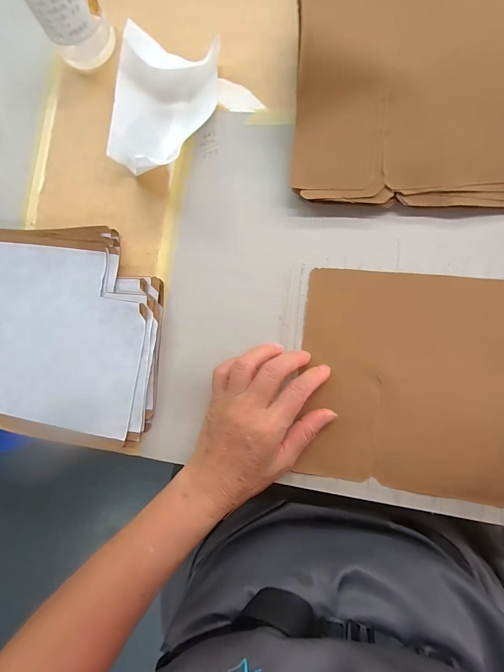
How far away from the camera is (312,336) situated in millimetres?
305

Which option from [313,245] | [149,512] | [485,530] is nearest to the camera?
[149,512]

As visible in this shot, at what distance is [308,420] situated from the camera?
10.95 inches

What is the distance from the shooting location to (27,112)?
36.4 cm

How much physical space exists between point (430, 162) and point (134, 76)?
0.982ft

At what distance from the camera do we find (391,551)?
11.02 inches

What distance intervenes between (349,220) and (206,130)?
17.8 cm

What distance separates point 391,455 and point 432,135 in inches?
11.02

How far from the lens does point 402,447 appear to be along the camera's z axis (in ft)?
0.93

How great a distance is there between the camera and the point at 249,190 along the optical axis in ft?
1.07

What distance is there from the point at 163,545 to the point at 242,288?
23.1 centimetres

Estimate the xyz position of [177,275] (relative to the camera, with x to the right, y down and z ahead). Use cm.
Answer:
(-7.7, -6.3, 32.5)

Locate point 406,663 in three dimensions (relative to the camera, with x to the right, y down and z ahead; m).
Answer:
(0.091, 0.194, 0.186)

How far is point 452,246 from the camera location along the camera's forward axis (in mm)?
293

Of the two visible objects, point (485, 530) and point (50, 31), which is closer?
point (50, 31)

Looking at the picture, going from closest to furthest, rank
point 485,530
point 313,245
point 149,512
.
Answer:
point 149,512 < point 313,245 < point 485,530

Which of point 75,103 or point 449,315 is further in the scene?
point 75,103

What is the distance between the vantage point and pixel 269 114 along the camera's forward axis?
32.7cm

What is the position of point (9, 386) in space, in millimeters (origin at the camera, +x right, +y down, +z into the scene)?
(-254, 53, 329)

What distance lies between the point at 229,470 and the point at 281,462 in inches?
1.77

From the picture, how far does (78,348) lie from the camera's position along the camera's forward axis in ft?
1.05

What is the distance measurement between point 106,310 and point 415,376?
0.30 meters

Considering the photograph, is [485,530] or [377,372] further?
[485,530]
